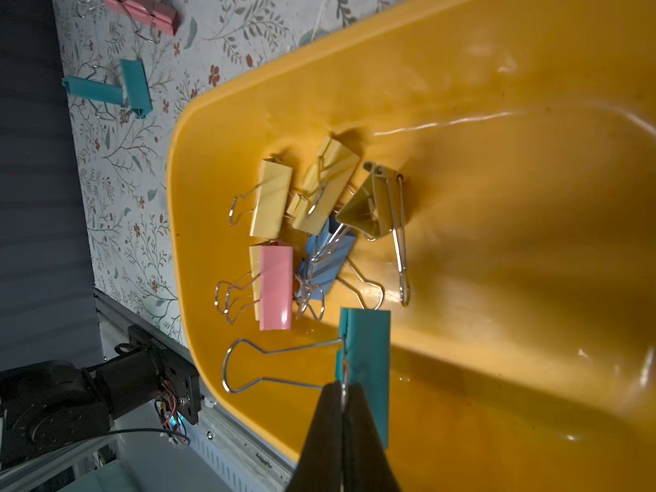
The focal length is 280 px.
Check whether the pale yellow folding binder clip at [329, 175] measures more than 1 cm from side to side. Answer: Yes
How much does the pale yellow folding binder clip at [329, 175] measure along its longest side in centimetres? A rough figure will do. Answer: 5 cm
